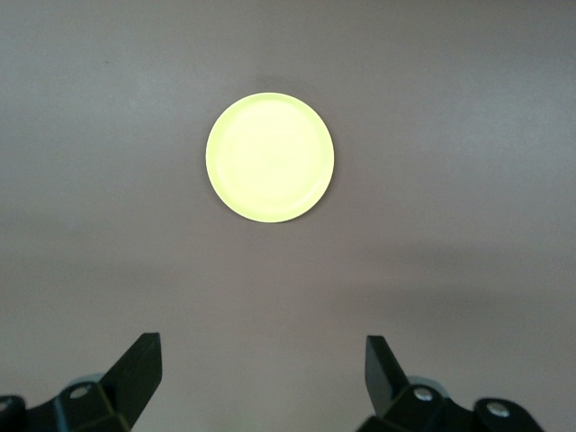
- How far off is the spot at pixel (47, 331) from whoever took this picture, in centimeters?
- Depth: 57.8 cm.
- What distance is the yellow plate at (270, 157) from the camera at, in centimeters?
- The camera is 51.5 cm from the yellow plate at (270, 157).
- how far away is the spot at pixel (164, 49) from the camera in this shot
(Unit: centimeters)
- Depth: 50.0 cm.
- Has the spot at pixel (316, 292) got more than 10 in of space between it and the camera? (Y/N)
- Y
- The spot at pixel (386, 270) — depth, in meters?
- The depth is 0.544 m.
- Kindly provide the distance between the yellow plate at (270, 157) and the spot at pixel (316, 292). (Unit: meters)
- That's roughly 0.223 m.
